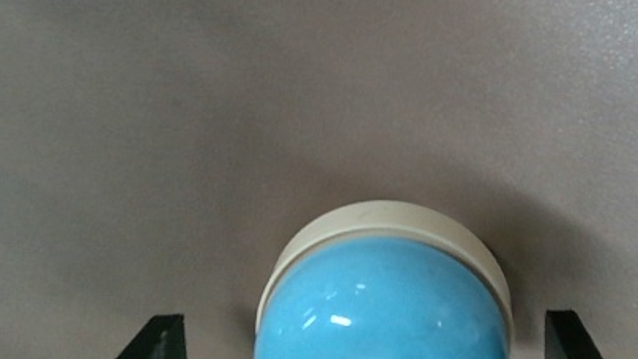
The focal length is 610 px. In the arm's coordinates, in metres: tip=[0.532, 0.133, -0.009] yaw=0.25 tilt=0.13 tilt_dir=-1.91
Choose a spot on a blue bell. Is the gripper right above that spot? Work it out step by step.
Blue bell: pixel (378, 351)
Spot straight below the gripper: (365, 323)
Gap right in the picture ≈ 0.008 m
Gap up in the picture ≈ 0.019 m (measured in the arm's xy plane; from this camera angle, the point appears below the landing spot)
Picture right, in the arm's axes = (cos(yaw), sin(yaw)) = (cos(0.25), sin(0.25)) = (0.969, 0.247)
Picture up, in the arm's axes = (-sin(yaw), cos(yaw)) = (-0.247, 0.969)
Move = gap right × picture right + gap up × picture up = 0.008 × (0.969, 0.247) + 0.019 × (-0.247, 0.969) = (0.003, 0.020) m
Goal = tip + move = (0.532, 0.133) + (0.003, 0.020) = (0.535, 0.153) m
Distance to move = √(0.003² + 0.020²) = 0.02022 m
Lined up (within 0.02 m)? 0.02022 ≥ 0.02, so no
